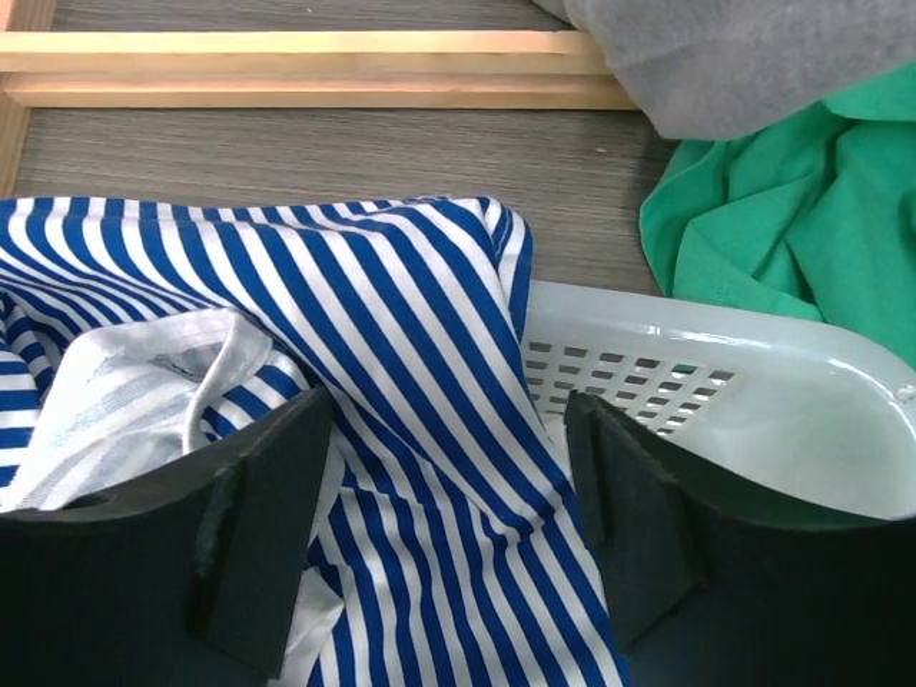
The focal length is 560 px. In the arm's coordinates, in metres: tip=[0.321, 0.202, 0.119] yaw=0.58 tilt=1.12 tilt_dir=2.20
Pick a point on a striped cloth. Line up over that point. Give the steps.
Striped cloth: at (450, 550)
Going straight down, the gripper lands at: (449, 410)
Offset right in the picture ~ -0.003 m
Offset up in the picture ~ -0.039 m
Picture right, in the arm's axes = (cos(yaw), sin(yaw)) = (cos(0.58), sin(0.58)) = (0.836, 0.548)
Picture up, in the arm's axes = (-sin(yaw), cos(yaw)) = (-0.548, 0.836)
Move = offset right * picture right + offset up * picture up = -0.003 * (0.836, 0.548) + (-0.039) * (-0.548, 0.836) = (0.019, -0.034) m
Target = tip + move = (0.321, 0.202) + (0.019, -0.034) = (0.340, 0.168) m
Distance to move = sqrt(0.019**2 + (-0.034)**2) = 0.039 m
Lined up already (within 0.02 m)? 0.039 >= 0.02, so no
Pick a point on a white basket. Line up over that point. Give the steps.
White basket: at (796, 404)
Going straight down, the gripper lands at: (449, 410)
Offset right in the picture ~ 0.096 m
Offset up in the picture ~ 0.002 m
Picture right, in the arm's axes = (cos(yaw), sin(yaw)) = (cos(0.58), sin(0.58)) = (0.836, 0.548)
Picture up, in the arm's axes = (-sin(yaw), cos(yaw)) = (-0.548, 0.836)
Move = offset right * picture right + offset up * picture up = 0.096 * (0.836, 0.548) + 0.002 * (-0.548, 0.836) = (0.079, 0.054) m
Target = tip + move = (0.321, 0.202) + (0.079, 0.054) = (0.400, 0.256) m
Distance to move = sqrt(0.079**2 + 0.054**2) = 0.096 m
Lined up already (within 0.02 m)? 0.096 >= 0.02, so no
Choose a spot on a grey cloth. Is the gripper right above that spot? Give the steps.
Grey cloth: at (713, 67)
Going straight down, the gripper lands at: (449, 410)
Offset right in the picture ~ 0.065 m
Offset up in the picture ~ 0.074 m
Picture right, in the arm's axes = (cos(yaw), sin(yaw)) = (cos(0.58), sin(0.58)) = (0.836, 0.548)
Picture up, in the arm's axes = (-sin(yaw), cos(yaw)) = (-0.548, 0.836)
Move = offset right * picture right + offset up * picture up = 0.065 * (0.836, 0.548) + 0.074 * (-0.548, 0.836) = (0.014, 0.097) m
Target = tip + move = (0.321, 0.202) + (0.014, 0.097) = (0.335, 0.299) m
Distance to move = sqrt(0.014**2 + 0.097**2) = 0.098 m
Lined up (within 0.02 m)? 0.098 >= 0.02, so no
